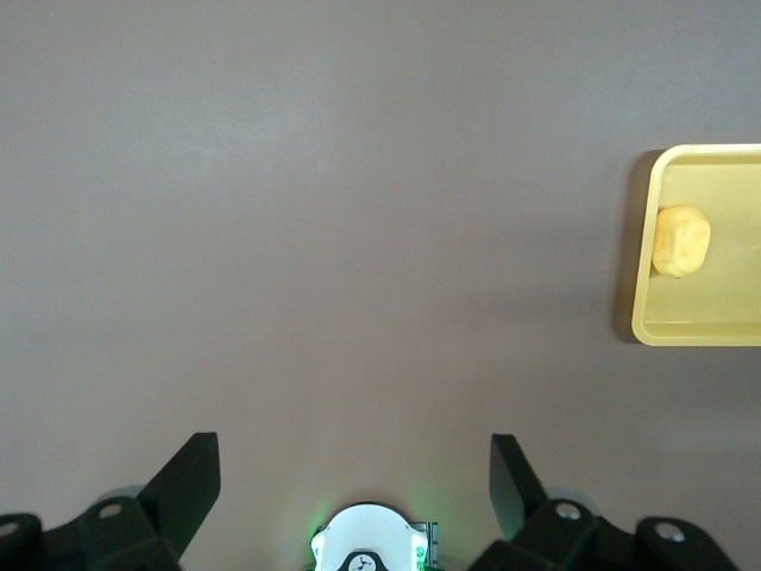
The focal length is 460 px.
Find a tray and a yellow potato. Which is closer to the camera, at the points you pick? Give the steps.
Tray: pixel (709, 306), depth ≈ 62.1 cm
Yellow potato: pixel (683, 228), depth ≈ 56.4 cm
Depths: 56.4 < 62.1
Answer: yellow potato
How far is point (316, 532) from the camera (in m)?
0.74
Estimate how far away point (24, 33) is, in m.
0.58
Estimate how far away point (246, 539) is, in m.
0.75
